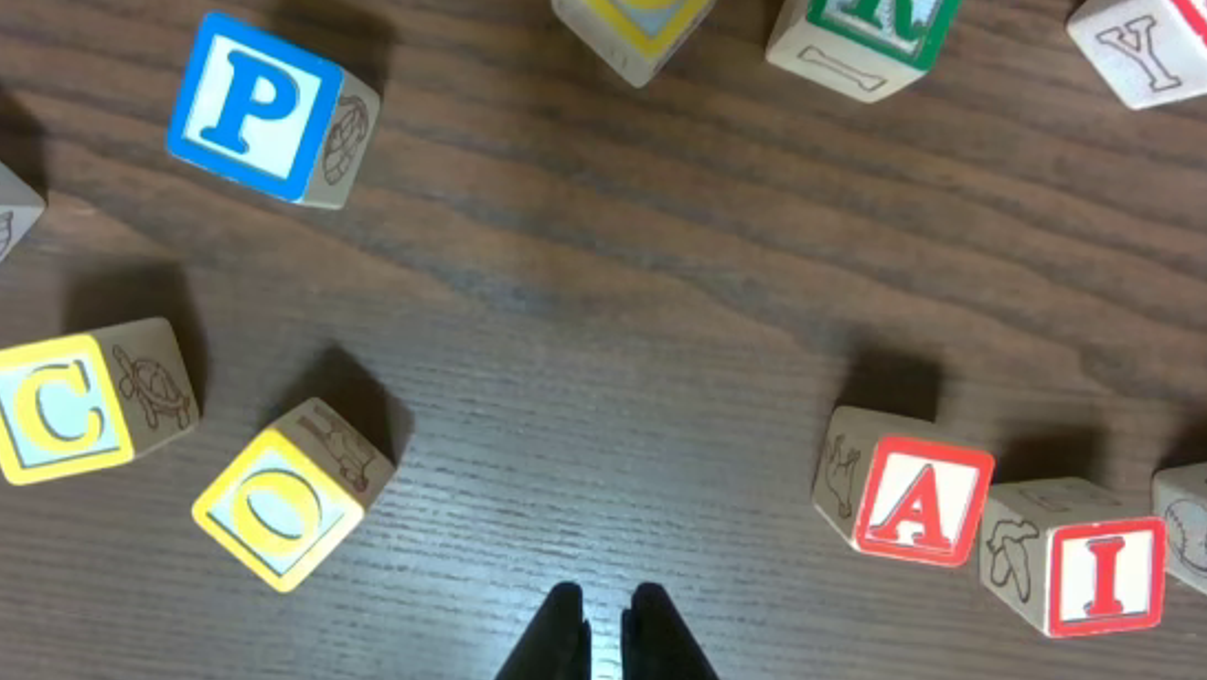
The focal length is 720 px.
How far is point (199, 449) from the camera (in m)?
0.19
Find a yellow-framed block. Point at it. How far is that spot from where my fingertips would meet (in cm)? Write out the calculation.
Where the fingertips would meet: at (593, 625), depth ≈ 9.5 cm
Yellow-framed block: at (259, 539), depth ≈ 16.4 cm
Forward = object depth - fingertip depth = 16.4 - 9.5 = 6.9 cm
Right of the fingertips ≈ -7.7 cm
Down from the fingertips ≈ 0.5 cm
Total distance = √(forward² + right² + down²) = √(6.9² + (-7.7)² + 0.5²) = 10.4 cm
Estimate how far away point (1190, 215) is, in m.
0.19
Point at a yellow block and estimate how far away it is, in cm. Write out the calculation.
Position in the image: (38, 383)
Opposite edges: (33, 344), (66, 474)
Size in pixels = √((66 - 33)² + (474 - 344)²) = 134 px
Real size ≈ 3.0 cm
Distance = focal length × real size / size in pixels = 720 × 3.0 / 134 = 16.1 cm
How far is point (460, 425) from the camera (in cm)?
19.2
